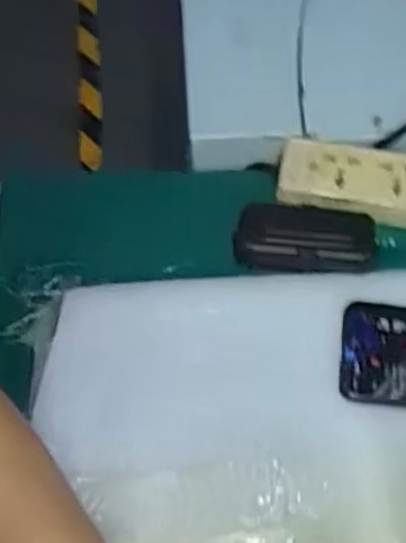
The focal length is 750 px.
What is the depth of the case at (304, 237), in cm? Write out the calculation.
Opposite edges: (233, 235), (376, 245)
Actual span ≈ 11.0 cm
Span in the image = √((376 - 233)² + (245 - 235)²) = 143 px
Distance from the camera = focal length × actual span / span in the image = 750 × 11.0 / 143 = 57.7 cm
